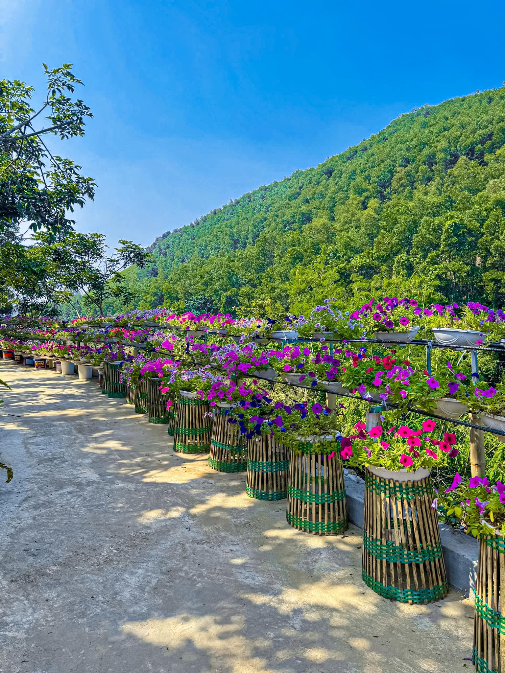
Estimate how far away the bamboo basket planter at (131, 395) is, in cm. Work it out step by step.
Edges: (131, 384), (130, 404)
Actual size ≈ 34.5 cm
Apparent size = √((131 − 130)² + (404 − 384)²) = 20 px
Focal length ≈ 420 px
Distance from the camera = focal length × actual size / apparent size = 420 × 34.5 / 20 = 724.5 cm
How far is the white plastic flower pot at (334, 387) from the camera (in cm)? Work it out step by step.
Edges: (318, 381), (350, 393)
Actual size ≈ 25.4 cm
Apparent size = √((350 − 318)² + (393 − 381)²) = 34 px
Distance from the camera = focal length × actual size / apparent size = 420 × 25.4 / 34 = 313.8 cm
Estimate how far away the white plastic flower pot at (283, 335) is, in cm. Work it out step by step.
Edges: (271, 335), (298, 335)
Actual size ≈ 26.9 cm
Apparent size = 298 − 271 = 27 px
Distance from the camera = focal length × actual size / apparent size = 420 × 26.9 / 27 = 418.4 cm
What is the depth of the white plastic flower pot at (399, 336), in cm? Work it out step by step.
Edges: (374, 335), (419, 329)
Actual size ≈ 31.9 cm
Apparent size = √((419 − 374)² + (335 − 329)²) = 45 px
Distance from the camera = focal length × actual size / apparent size = 420 × 31.9 / 45 = 297.7 cm
